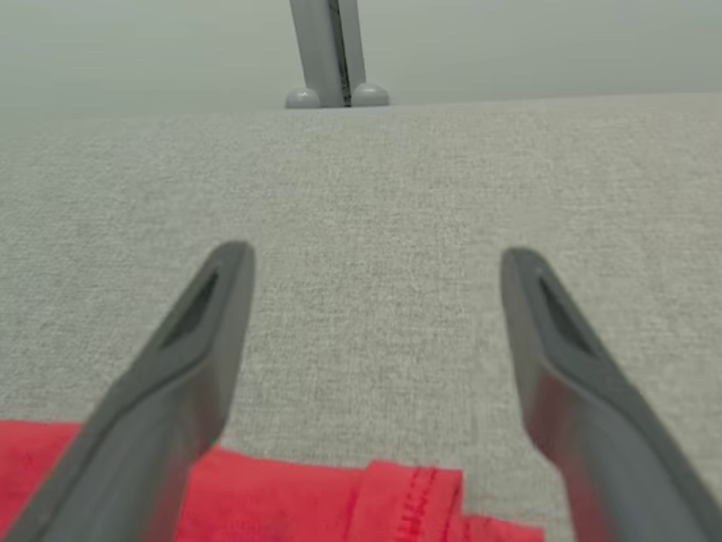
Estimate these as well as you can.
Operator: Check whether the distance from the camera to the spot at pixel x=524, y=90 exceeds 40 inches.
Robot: no
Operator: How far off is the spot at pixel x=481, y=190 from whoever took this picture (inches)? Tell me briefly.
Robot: Measured from the camera, the spot at pixel x=481, y=190 is 10.8 inches away.
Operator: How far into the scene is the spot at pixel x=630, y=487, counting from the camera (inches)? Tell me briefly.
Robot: The estimated depth of the spot at pixel x=630, y=487 from the camera is 2.7 inches.
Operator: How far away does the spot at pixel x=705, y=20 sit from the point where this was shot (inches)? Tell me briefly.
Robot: Measured from the camera, the spot at pixel x=705, y=20 is 21.7 inches away.
